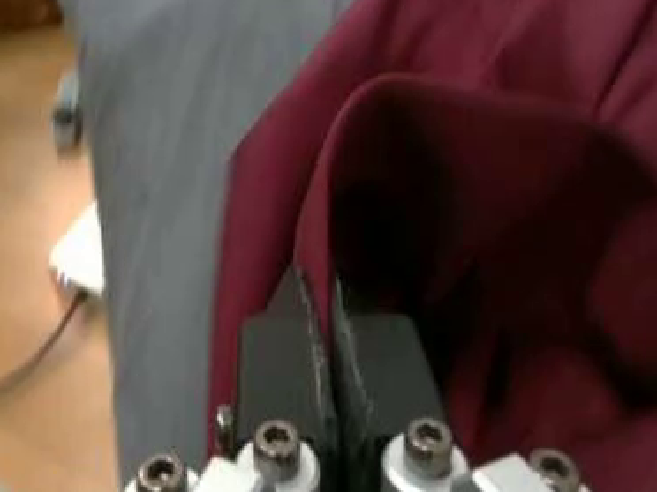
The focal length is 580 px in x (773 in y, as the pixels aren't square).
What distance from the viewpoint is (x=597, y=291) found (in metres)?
0.161

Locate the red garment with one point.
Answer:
[528, 200]

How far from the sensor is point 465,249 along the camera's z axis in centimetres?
16.0

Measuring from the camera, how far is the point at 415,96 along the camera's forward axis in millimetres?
141

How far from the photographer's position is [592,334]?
0.167m

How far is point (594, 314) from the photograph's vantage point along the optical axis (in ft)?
0.537

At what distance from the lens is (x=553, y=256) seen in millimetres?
160

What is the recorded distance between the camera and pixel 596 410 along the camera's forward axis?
16.5 centimetres
